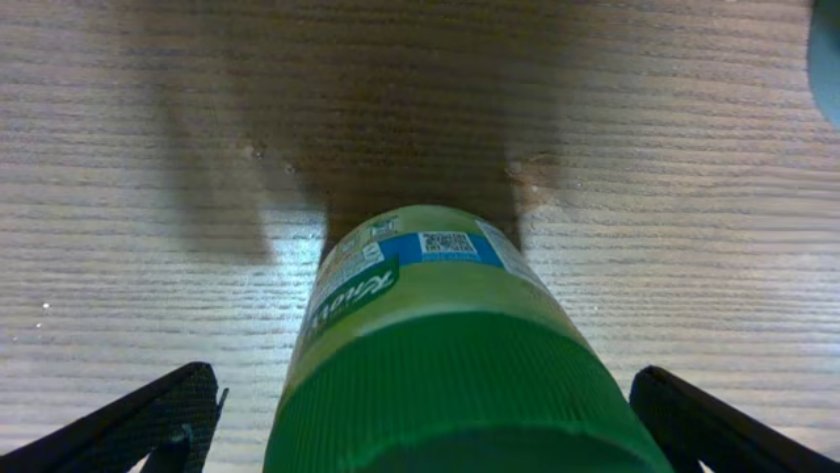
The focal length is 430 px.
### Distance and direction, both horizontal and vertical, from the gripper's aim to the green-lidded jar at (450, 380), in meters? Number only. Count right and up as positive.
(0.005, 0.030)

